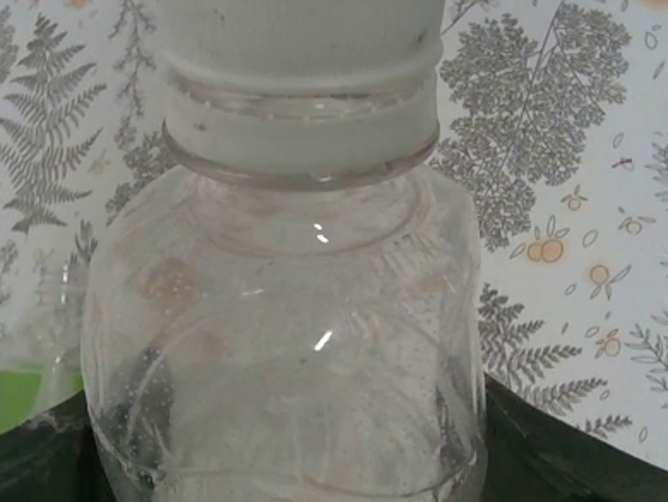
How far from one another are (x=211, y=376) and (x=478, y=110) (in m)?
0.302

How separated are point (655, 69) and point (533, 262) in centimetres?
10.6

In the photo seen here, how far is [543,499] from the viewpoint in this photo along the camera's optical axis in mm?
85

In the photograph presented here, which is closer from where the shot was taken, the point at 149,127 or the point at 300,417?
the point at 300,417

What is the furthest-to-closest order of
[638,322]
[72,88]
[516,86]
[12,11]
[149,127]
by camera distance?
[12,11] > [72,88] > [149,127] > [516,86] > [638,322]

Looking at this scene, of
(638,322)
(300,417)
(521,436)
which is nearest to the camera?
(300,417)

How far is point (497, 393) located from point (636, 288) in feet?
0.748

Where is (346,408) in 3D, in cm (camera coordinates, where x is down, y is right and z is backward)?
(1.8, 0.1, -7.7)

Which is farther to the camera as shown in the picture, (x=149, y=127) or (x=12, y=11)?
(x=12, y=11)

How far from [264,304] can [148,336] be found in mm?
17

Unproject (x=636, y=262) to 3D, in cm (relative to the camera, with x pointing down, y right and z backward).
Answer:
(0.6, 13.9, -31.6)

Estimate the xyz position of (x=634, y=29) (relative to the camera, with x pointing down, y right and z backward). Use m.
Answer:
(-0.105, 0.143, -0.331)

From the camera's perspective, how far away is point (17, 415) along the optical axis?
1.180ft

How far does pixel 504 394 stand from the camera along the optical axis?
0.115 metres

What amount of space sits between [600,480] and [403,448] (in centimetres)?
2.4

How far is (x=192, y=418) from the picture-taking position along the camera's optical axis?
0.255ft

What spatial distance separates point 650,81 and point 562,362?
0.454ft

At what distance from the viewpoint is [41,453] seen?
82 mm

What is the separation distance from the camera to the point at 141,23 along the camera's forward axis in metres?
0.440

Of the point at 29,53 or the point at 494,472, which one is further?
the point at 29,53

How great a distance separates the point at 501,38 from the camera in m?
0.354

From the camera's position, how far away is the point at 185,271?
0.269ft

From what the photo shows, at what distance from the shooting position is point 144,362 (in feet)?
0.269
